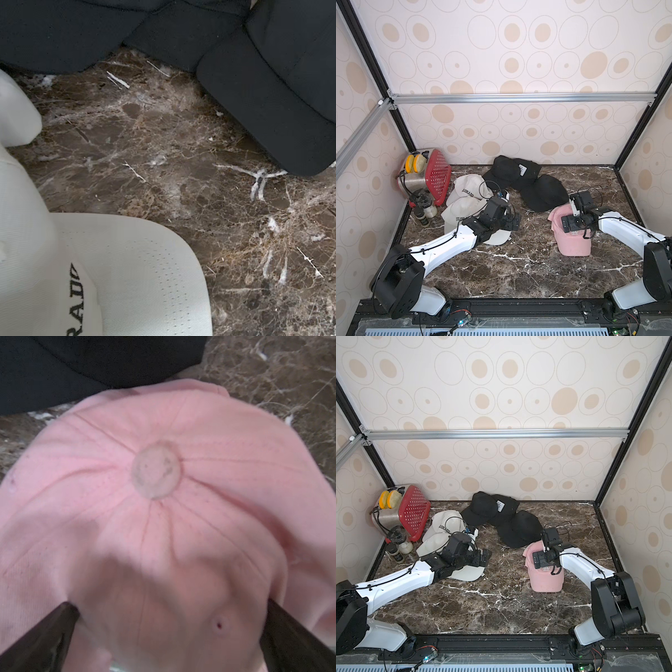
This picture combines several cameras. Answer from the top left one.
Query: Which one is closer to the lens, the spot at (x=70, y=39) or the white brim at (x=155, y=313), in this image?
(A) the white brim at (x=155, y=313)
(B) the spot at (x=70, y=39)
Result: (A)
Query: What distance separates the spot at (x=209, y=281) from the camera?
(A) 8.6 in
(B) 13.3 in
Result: (A)
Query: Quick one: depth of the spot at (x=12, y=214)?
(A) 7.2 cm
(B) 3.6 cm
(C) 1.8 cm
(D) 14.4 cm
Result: (D)
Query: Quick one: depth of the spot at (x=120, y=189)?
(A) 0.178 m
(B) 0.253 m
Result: (B)
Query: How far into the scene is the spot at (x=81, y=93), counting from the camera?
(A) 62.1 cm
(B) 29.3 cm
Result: (B)
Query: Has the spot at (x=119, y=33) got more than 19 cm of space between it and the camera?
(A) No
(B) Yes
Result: (B)
